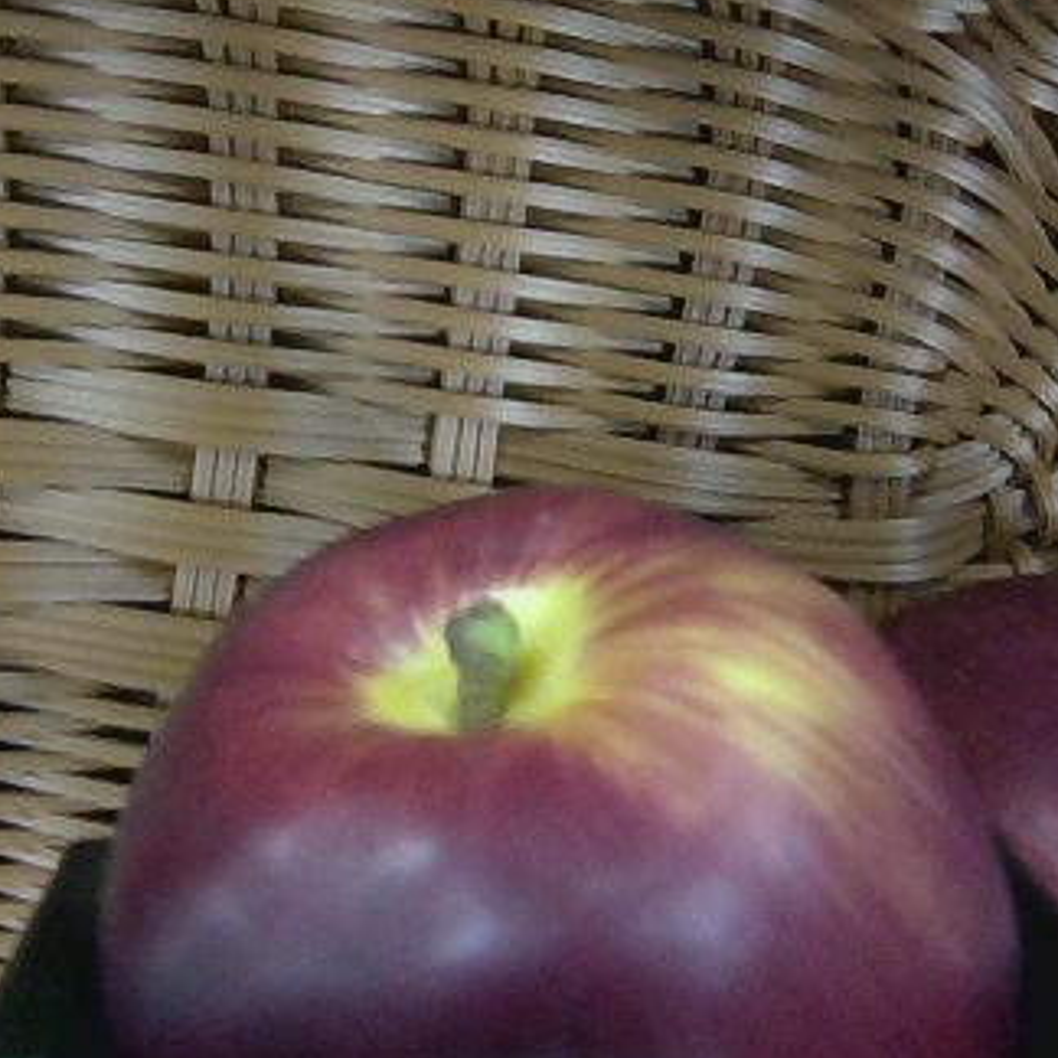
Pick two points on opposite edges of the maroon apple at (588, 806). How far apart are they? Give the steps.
True size ≈ 7.1 cm
Edges: (128, 806), (974, 806)
Size in the image = 974 − 128 = 846 px
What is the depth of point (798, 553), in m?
0.216
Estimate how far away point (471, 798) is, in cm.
11.3
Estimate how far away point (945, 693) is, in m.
0.178
